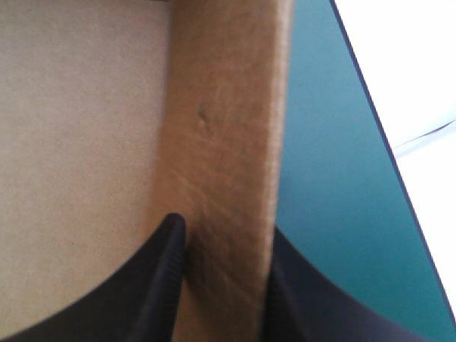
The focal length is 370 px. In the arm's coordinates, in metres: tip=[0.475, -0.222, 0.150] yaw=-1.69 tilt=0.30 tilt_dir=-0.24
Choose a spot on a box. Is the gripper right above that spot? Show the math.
Box: pixel (127, 109)
Where the gripper would land: (210, 196)
Error right in the image ≈ -0.042 m
Error up in the image ≈ 0.043 m
Image right, in the arm's axes = (cos(yaw), sin(yaw)) = (cos(-1.69), sin(-1.69)) = (-0.119, -0.993)
Image up, in the arm's axes = (-sin(yaw), cos(yaw)) = (0.993, -0.119)
Move = error right × image right + error up × image up = -0.042 × (-0.119, -0.993) + 0.043 × (0.993, -0.119) = (0.048, 0.037) m
Target = tip + move = (0.475, -0.222) + (0.048, 0.037) = (0.523, -0.185) m
Distance to move = √(0.048² + 0.037²) = 0.061 m
Lined up (within 0.02 m)? 0.061 ≥ 0.02, so no
